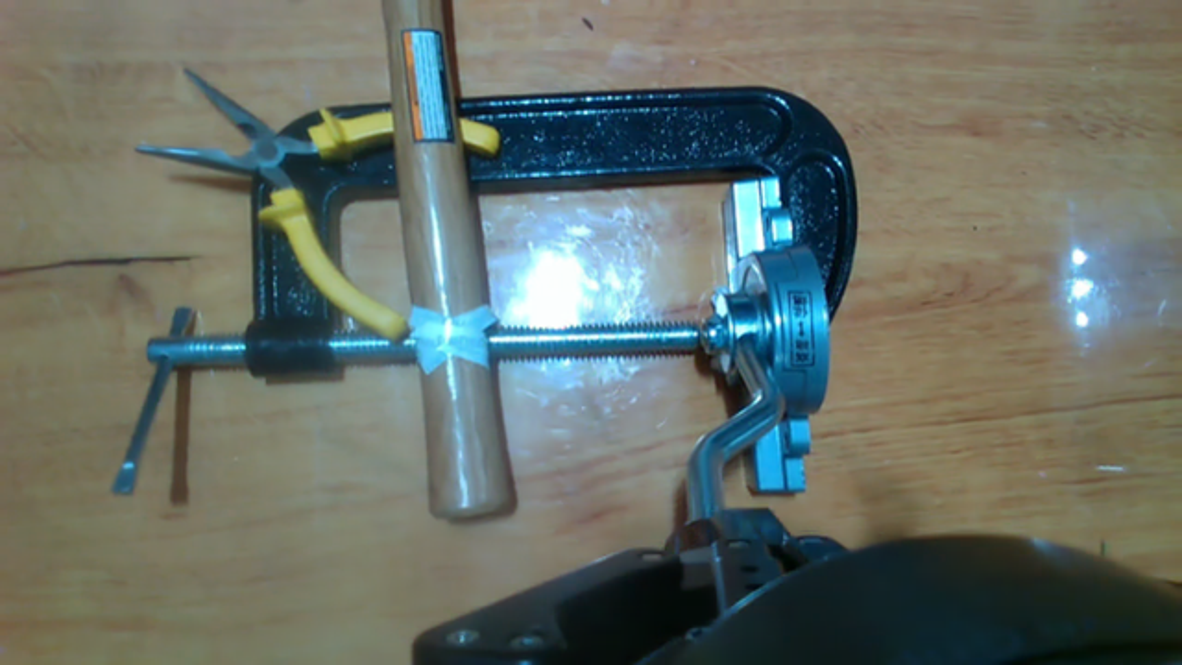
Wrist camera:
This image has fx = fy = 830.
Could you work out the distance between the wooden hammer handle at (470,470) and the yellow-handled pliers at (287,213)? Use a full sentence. The estimated distance from the yellow-handled pliers at (287,213) to the wooden hammer handle at (470,470) is 0.144 m.
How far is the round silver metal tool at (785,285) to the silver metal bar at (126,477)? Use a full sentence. A string stretched from the round silver metal tool at (785,285) to the silver metal bar at (126,477) would measure 0.289 m.
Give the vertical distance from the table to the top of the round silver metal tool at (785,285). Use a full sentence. Measured up from the table, the highest point of the round silver metal tool at (785,285) is at 0.086 m.
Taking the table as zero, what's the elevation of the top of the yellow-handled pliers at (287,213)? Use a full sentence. The top of the yellow-handled pliers at (287,213) is 0.041 m above the table.
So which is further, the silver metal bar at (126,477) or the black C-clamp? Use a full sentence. Of the two, the silver metal bar at (126,477) and the black C-clamp, the farther is the black C-clamp.
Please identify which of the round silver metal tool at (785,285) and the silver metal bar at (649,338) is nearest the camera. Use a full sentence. Of the round silver metal tool at (785,285) and the silver metal bar at (649,338), the lower depth value goes to the round silver metal tool.
